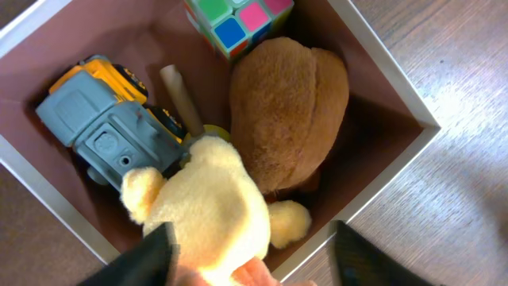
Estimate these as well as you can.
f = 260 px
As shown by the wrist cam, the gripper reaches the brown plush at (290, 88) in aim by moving up.
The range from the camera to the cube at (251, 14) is 0.168 m.
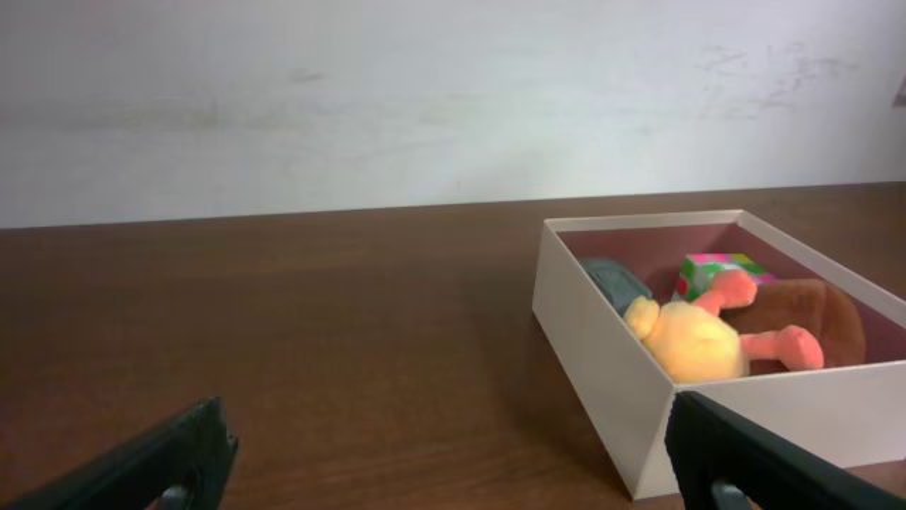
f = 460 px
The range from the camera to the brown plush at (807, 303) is 0.300 m.
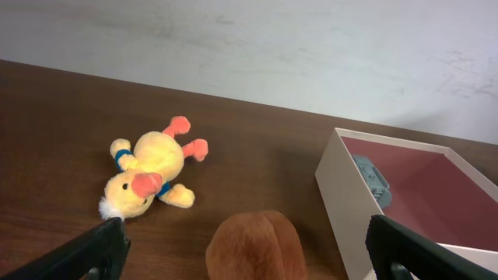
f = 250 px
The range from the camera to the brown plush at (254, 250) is 0.189 m.
